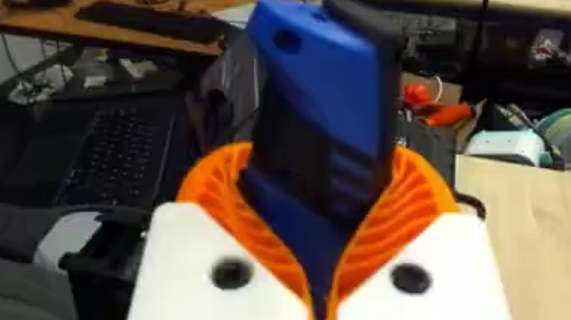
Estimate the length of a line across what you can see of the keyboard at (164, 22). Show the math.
Actual size ≈ 50.0 cm
Endpoints: (81, 9), (226, 33)
Size in pixels = √((226 − 81)² + (33 − 9)²) = 147 px
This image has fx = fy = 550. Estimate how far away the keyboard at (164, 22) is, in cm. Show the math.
Distance = focal length × actual size / size in pixels = 550 × 50.0 / 147 = 187.1 cm
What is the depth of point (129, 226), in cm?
41.4
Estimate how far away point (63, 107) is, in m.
1.01
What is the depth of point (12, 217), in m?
0.42
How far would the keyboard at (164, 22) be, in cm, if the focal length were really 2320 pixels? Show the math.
Distance = focal length × actual size / size in pixels = 2320 × 50.0 / 147 = 789.1 cm
